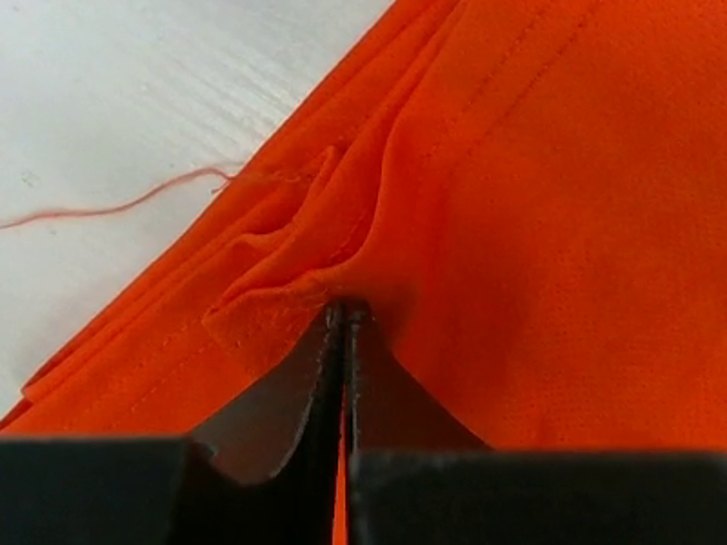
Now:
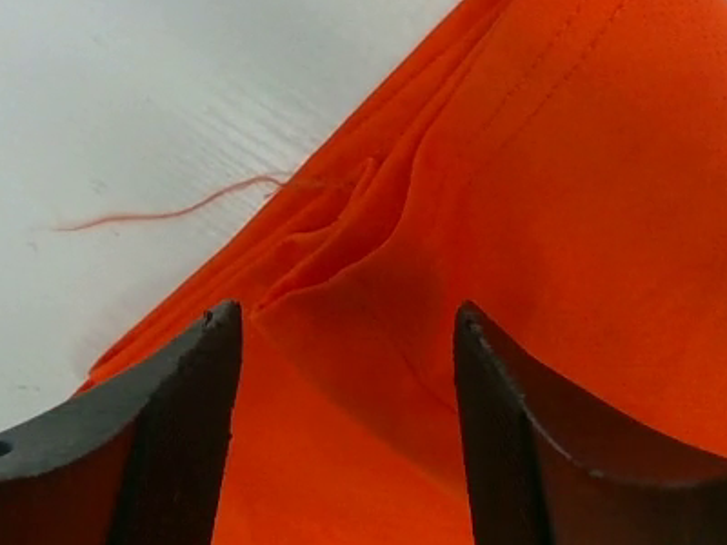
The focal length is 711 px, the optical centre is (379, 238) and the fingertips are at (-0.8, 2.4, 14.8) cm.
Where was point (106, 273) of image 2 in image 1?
[43, 275]
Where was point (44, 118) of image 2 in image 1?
out of view
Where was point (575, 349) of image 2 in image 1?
[569, 369]
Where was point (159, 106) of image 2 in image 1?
[91, 85]
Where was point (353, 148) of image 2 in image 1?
[312, 134]
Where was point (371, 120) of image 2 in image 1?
[333, 102]
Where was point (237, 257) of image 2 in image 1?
[181, 261]
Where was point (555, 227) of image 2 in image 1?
[549, 229]
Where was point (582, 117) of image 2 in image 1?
[581, 98]
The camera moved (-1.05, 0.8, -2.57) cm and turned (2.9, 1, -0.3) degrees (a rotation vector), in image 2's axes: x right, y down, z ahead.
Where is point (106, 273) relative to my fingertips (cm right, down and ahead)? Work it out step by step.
In image 1: (43, 275)
Lens distortion: small
With the camera's turn undone = (43, 275) rotated by (-2.9, -1, 0.3) degrees = (26, 310)
Shift in x = 26 - 106 = -80 px
Pixels from centre = 26 - 379 = -353 px
Depth = (focal length * move right - pixels from centre * move ahead) / shift = (711 * (-1.05) - (-353) * (-2.57)) / (-80) = (-746.55 - 907.21) / (-80) = -1653.76 / (-80) = 20.7 cm
Right of the camera = (x - centre x) * depth / focal length = (106 - 379) * 20.7 / 711 = -7.9 cm
Down from the camera = (y - centre y) * depth / focal length = (273 - 238) * 20.7 / 711 = 1.0 cm
From the fingertips = (right, down, depth) - fingertips = (-7.9, 1.0, 20.7) - (-0.8, 2.4, 14.8) = (-7.1, -1.4, 5.9) cm
Between the fingers? no
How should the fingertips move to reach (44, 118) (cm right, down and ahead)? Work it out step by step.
In image 1: out of view, so can't triangulate
Depth by eye: about 19.7 cm
Right of the camera = (x - centre x) * depth / focal length = (44 - 379) * 19.7 / 711 = -9.3 cm
Down from the camera = (y - centre y) * depth / focal length = (118 - 238) * 19.7 / 711 = -3.3 cm
From the fingertips = (right, down, depth) - fingertips = (-9.3, -3.3, 19.7) - (-0.8, 2.4, 14.8) = (-8.5, -5.7, 4.9) cm
Between the fingers? no
